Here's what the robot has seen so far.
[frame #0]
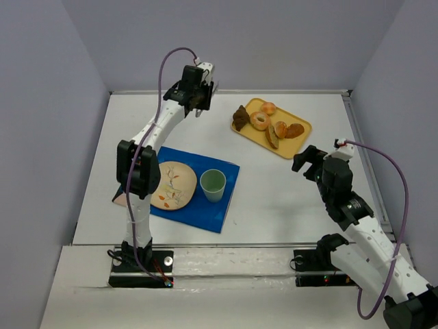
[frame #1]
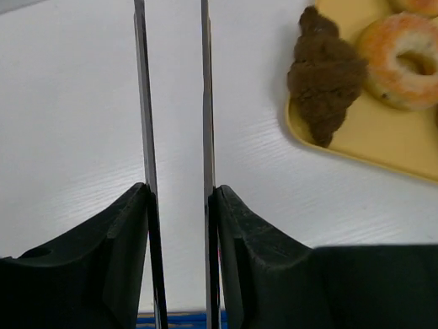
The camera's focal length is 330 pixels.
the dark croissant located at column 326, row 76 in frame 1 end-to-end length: 0.100 m
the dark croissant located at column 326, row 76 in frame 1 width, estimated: 0.063 m
